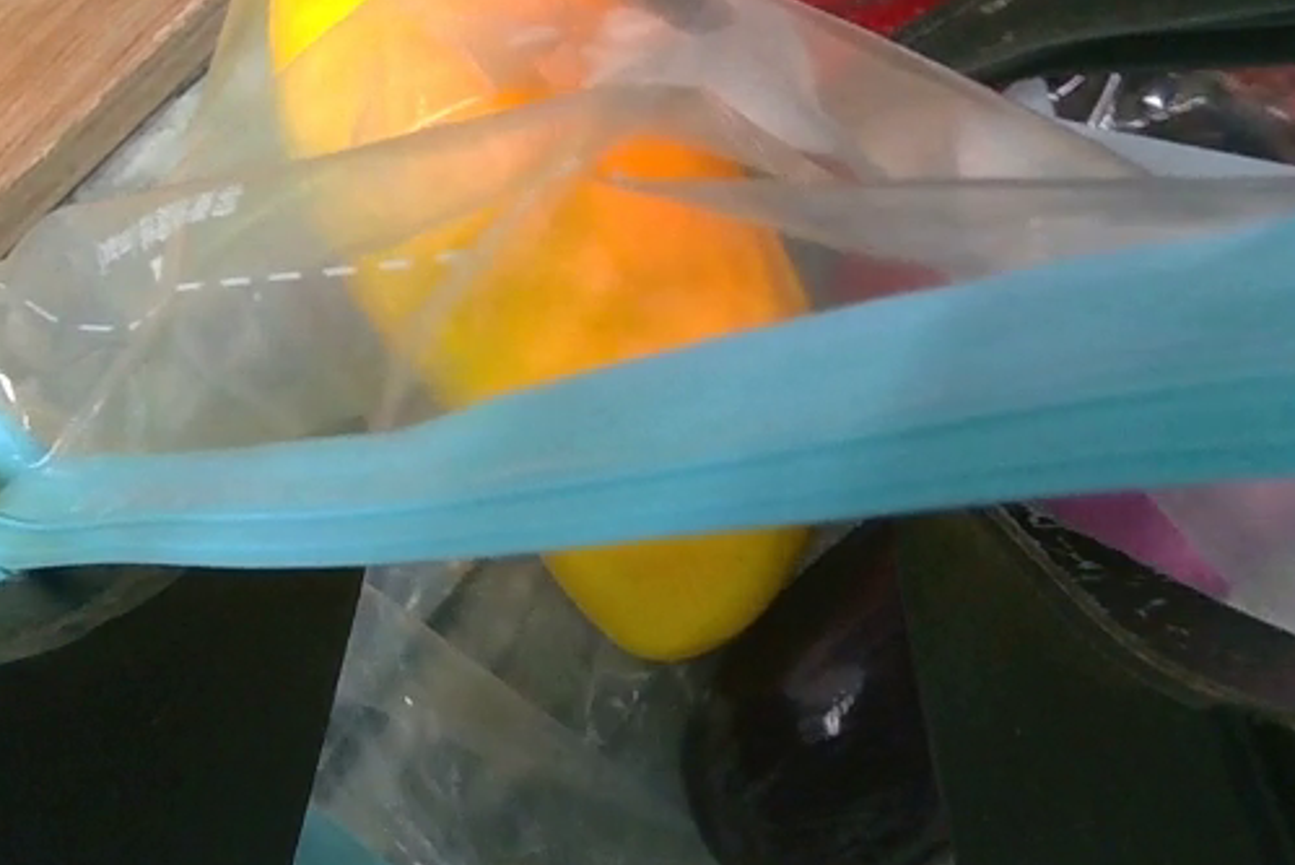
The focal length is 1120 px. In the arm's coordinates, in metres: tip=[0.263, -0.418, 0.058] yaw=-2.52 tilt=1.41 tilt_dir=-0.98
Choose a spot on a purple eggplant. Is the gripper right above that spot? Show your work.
Purple eggplant: pixel (805, 759)
Spot straight below the gripper: (631, 450)
Offset right in the picture ≈ 0.025 m
Offset up in the picture ≈ -0.037 m
Picture right, in the arm's axes = (cos(yaw), sin(yaw)) = (cos(-2.52), sin(-2.52)) = (-0.813, -0.582)
Picture up, in the arm's axes = (-sin(yaw), cos(yaw)) = (0.582, -0.813)
Move = offset right × picture right + offset up × picture up = 0.025 × (-0.813, -0.582) + (-0.037) × (0.582, -0.813) = (-0.042, 0.016) m
Goal = tip + move = (0.263, -0.418) + (-0.042, 0.016) = (0.221, -0.402) m
Distance to move = √((-0.042)² + 0.016²) = 0.045 m
Lined up (within 0.02 m)? 0.045 ≥ 0.02, so no
